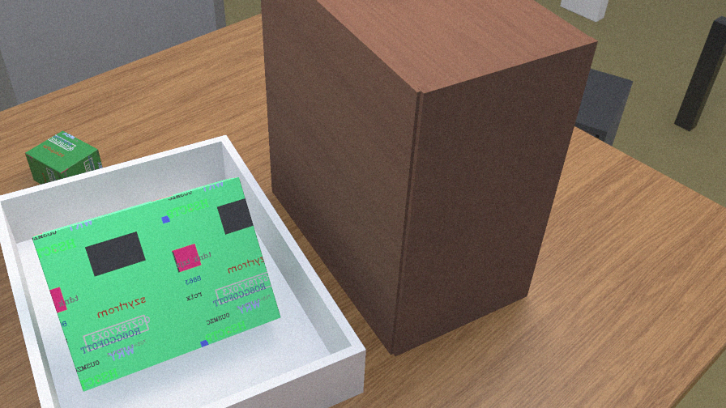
Operator: Which one is more distant from the lens: the box at (61, 159) or point (198, 83)?
Robot: point (198, 83)
Operator: If I'm looking through this camera, how far away is point (73, 350)?
Robot: 29.2 inches
Operator: Point (551, 200) is how far from the camera?
Robot: 31.7 inches
Operator: How far does point (238, 337) lie from the point of view of this shot?
Robot: 33.4 inches
Operator: Is point (265, 174) at less than 20 inches from the camera? (Y/N)
Robot: N
Operator: Do you think point (255, 74) or point (56, 151) is closer to the camera?
Robot: point (56, 151)
